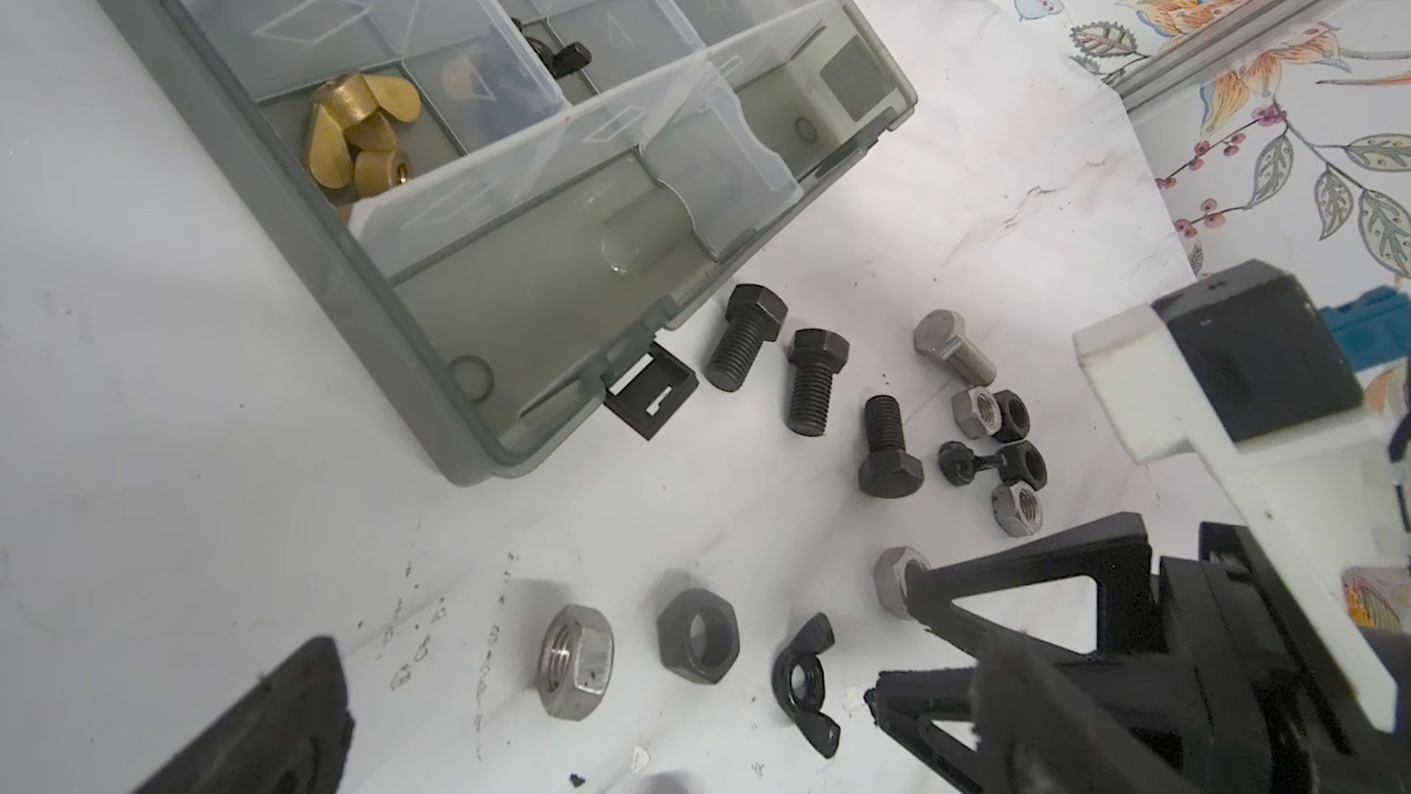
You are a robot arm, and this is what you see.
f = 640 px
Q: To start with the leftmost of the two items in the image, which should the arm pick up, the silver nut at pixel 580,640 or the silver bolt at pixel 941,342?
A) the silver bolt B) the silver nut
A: B
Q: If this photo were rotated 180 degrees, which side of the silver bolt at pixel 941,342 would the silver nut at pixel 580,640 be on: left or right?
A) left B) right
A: B
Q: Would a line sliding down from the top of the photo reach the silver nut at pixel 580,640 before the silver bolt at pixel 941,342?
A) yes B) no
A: B
